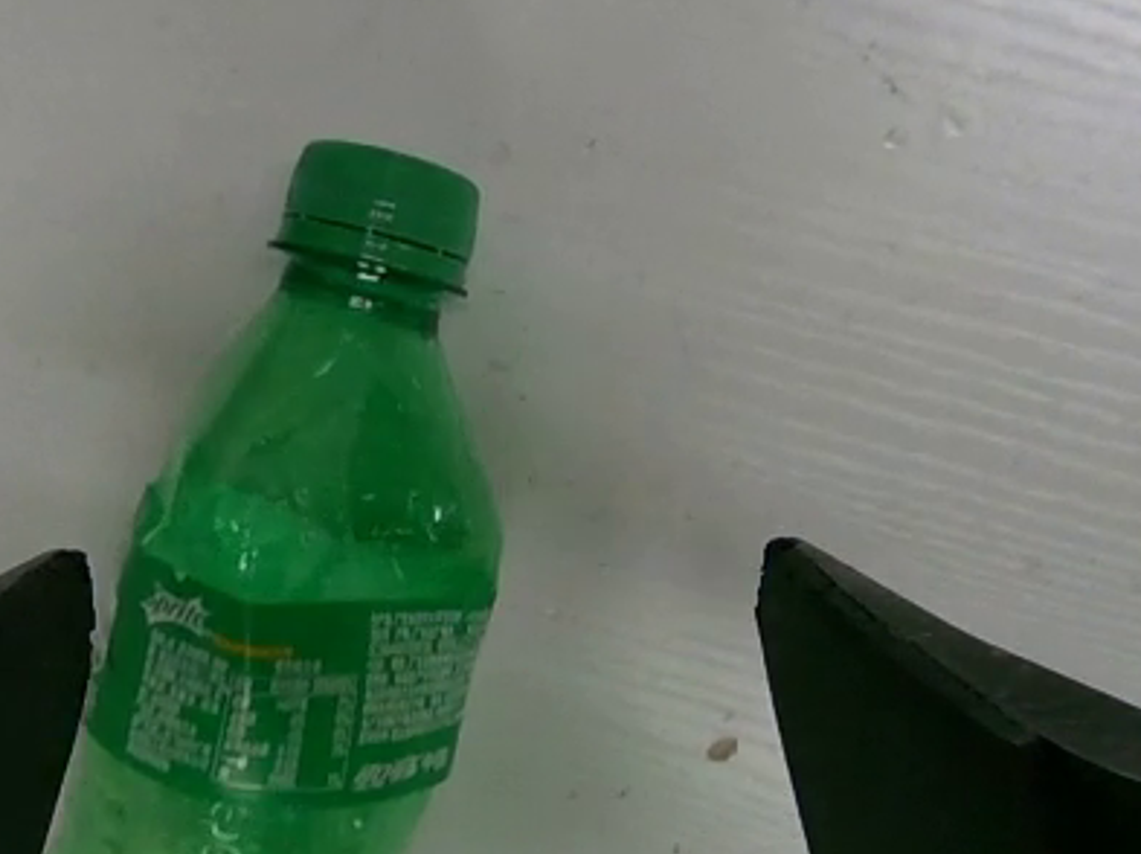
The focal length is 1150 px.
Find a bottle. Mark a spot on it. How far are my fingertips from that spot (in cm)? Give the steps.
Where the fingertips would meet: at (424, 569), depth ≈ 14.9 cm
Bottle: at (306, 588), depth ≈ 15.9 cm
Ahead = object depth − fingertip depth = 15.9 − 14.9 = 1.0 cm
Right of the fingertips ≈ -1.7 cm
Down from the fingertips ≈ 0.4 cm
Total distance = √(ahead² + right² + down²) = √(1.0² + (-1.7)² + 0.4²) = 2.0 cm
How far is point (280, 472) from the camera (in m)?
0.16
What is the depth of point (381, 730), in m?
0.16
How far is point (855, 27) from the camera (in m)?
0.17
